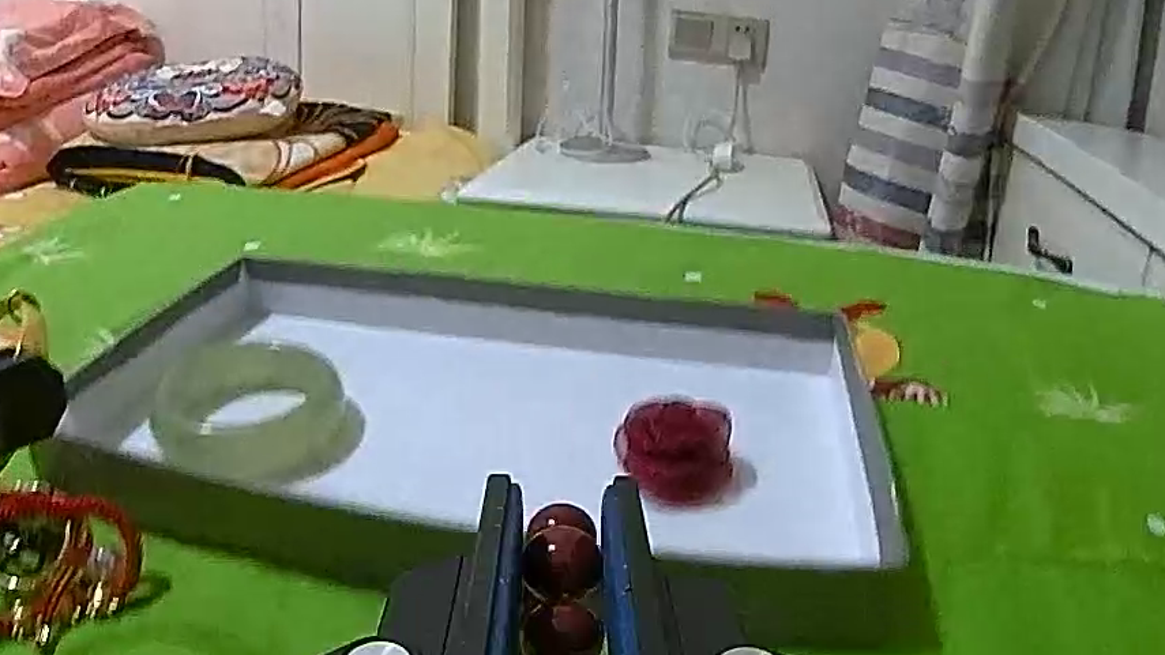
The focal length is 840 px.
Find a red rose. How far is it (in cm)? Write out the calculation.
Position in the image: (669, 441)
Endpoints: (615, 451), (729, 451)
Apparent size = 729 − 615 = 114 px
True size ≈ 4.0 cm
Depth = focal length × true size / apparent size = 840 × 4.0 / 114 = 29.5 cm
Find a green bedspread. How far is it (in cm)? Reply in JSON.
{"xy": [1100, 484], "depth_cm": 29.1}
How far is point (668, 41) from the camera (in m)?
1.452
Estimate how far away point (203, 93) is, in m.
1.194
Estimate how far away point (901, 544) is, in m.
0.217
